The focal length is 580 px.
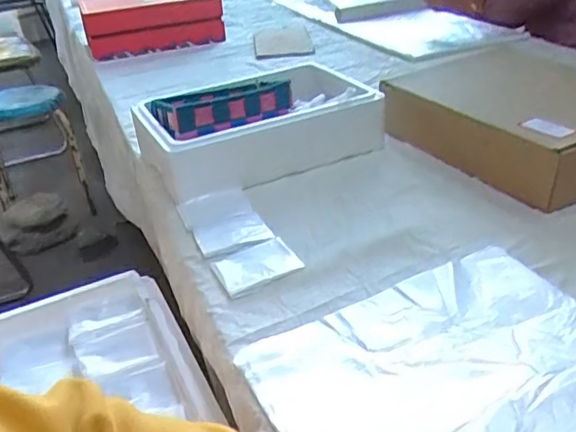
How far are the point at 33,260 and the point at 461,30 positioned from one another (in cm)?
128.6

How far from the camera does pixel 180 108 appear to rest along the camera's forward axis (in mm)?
780

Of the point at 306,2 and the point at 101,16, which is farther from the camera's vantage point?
the point at 306,2

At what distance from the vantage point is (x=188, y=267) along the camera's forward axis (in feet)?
2.145

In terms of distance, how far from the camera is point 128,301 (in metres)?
0.700

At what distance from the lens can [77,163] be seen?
168.9cm

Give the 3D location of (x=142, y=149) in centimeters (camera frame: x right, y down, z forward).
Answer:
(-22.0, -10.1, 86.7)

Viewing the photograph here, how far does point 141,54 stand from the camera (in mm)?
1273

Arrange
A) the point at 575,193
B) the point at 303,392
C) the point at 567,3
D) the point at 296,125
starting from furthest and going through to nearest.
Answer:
the point at 567,3 → the point at 296,125 → the point at 575,193 → the point at 303,392

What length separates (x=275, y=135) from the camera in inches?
29.67

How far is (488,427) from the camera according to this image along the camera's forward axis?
43.5 centimetres

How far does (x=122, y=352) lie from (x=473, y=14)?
1018 millimetres

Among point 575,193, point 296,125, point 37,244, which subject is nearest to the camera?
point 575,193

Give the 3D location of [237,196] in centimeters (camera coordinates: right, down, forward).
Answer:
(-6.4, -2.5, 73.2)

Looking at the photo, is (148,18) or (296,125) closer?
(296,125)

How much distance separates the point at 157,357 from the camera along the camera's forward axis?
0.628 meters

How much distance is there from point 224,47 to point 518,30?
60.4cm

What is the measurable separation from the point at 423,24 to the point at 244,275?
0.925 meters

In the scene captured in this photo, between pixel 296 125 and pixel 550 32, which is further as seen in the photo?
pixel 550 32

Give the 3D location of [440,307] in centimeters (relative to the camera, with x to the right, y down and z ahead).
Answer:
(14.1, 8.4, 54.1)

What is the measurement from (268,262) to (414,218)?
0.585 feet

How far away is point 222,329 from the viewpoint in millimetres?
550

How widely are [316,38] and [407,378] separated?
956 mm
